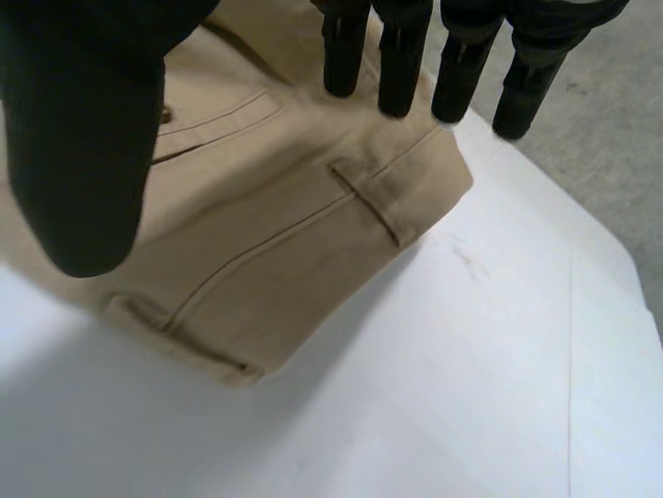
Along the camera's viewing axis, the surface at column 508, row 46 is 565 millimetres out.
